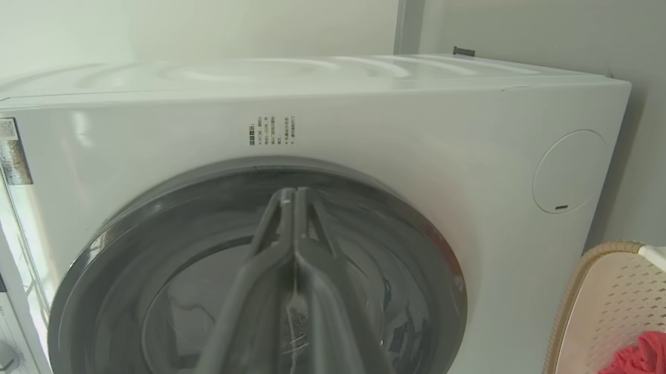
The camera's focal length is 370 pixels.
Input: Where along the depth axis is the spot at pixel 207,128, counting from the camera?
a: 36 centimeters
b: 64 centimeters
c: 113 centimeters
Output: a
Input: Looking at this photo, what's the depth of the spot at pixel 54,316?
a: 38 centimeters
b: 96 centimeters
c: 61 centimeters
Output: a
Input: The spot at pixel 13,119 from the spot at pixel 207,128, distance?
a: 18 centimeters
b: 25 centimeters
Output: a
